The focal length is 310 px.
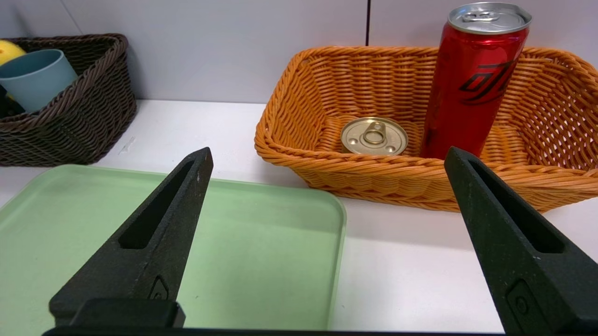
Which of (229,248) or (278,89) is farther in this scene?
(278,89)

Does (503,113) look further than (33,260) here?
Yes

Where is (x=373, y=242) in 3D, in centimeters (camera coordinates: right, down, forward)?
(6.6, 6.4, 27.6)

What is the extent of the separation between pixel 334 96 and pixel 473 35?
0.191 metres

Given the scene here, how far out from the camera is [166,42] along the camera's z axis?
0.413 metres

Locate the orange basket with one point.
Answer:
(327, 172)

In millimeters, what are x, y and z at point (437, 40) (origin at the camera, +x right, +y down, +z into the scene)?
(151, -145, 334)

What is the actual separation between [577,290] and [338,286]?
200mm

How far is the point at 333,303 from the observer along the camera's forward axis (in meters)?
0.236

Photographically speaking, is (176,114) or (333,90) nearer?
(333,90)

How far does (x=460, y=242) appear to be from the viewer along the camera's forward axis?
274 millimetres

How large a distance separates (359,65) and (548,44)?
0.194 m

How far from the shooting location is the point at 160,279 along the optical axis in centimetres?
7.8

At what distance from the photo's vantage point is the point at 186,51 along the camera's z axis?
16.37 inches

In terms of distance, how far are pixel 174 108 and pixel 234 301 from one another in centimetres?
33.6

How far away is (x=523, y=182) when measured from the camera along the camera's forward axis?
203 millimetres

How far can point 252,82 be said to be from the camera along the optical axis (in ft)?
1.410

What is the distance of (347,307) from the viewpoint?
239 mm
